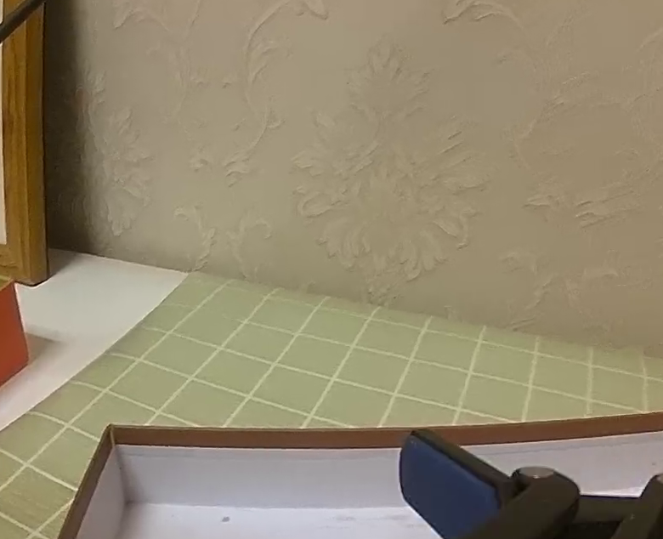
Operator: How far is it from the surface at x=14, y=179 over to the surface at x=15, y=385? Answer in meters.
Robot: Just about 0.189 m.
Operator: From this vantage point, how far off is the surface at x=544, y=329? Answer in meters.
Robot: Roughly 0.442 m.
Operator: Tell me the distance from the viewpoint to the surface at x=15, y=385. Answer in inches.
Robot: About 13.8 in from the camera.
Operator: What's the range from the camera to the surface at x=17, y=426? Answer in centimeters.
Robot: Depth: 31.1 cm.
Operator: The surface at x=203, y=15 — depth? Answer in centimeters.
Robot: Estimated at 44.0 cm.
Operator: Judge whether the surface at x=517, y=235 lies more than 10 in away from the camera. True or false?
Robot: True.
